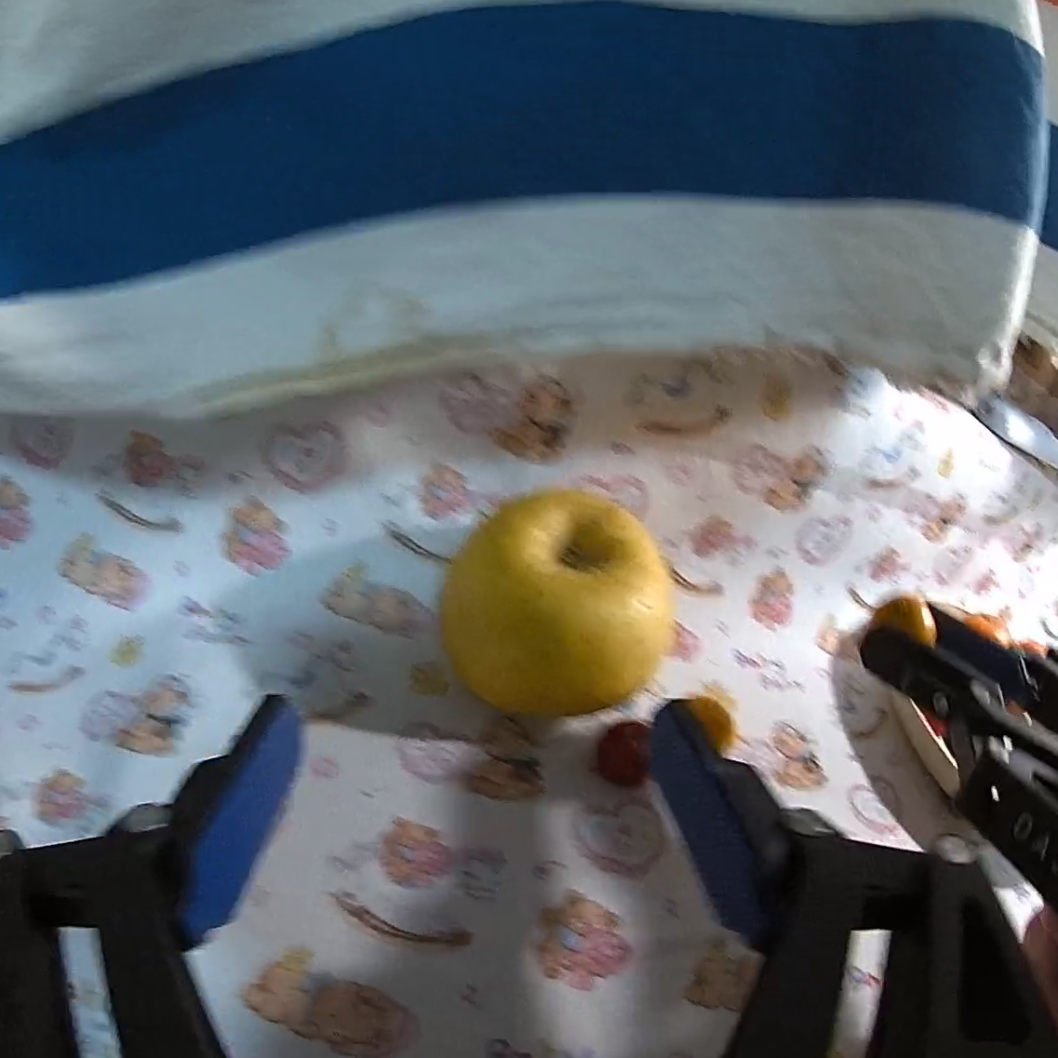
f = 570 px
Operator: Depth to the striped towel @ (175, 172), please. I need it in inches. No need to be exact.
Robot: 5 in.
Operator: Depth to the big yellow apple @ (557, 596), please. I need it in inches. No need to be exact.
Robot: 7 in.
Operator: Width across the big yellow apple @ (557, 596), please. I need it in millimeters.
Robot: 79 mm.
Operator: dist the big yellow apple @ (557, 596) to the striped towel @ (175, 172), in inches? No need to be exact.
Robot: 7 in.
